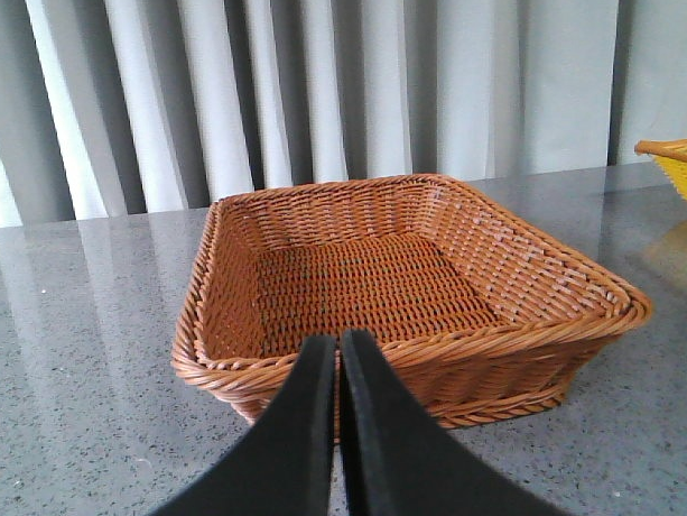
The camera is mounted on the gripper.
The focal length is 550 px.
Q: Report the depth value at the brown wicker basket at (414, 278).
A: 18.1 in.
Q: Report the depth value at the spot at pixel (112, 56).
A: 28.1 in.
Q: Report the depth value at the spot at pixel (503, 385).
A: 11.3 in.
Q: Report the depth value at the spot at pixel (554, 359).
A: 11.0 in.
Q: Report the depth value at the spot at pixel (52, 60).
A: 26.1 in.
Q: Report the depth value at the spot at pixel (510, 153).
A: 31.6 in.
